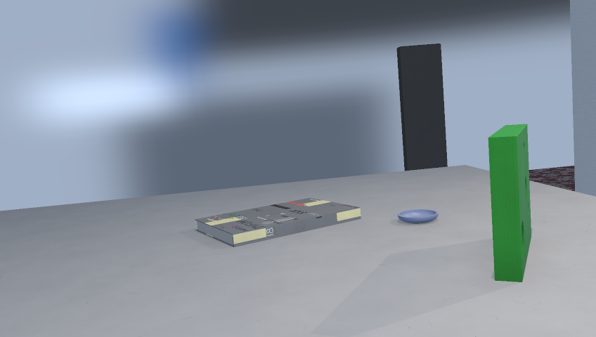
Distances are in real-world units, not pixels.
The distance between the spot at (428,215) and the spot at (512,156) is 11 inches.
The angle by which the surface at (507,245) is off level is 90°.
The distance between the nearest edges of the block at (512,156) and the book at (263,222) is 8 inches.
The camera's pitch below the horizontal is 6°.
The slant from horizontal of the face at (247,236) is 89°.
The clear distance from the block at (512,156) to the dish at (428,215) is 4 inches.
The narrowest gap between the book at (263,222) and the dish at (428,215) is 2 inches.
